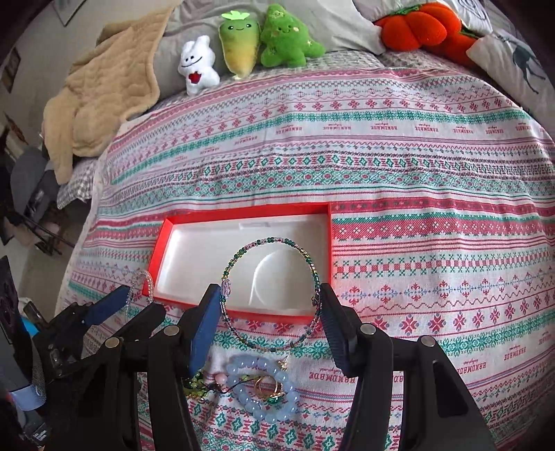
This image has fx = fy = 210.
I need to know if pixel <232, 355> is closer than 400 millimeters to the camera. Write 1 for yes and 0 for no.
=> 1
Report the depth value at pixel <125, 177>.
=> Around 43.4 centimeters
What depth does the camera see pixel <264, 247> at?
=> Around 19.3 centimeters
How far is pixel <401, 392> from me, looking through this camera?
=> Around 12.0 centimeters
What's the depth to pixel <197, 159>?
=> Around 33.3 centimeters
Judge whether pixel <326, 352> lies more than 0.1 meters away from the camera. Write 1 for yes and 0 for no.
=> 1
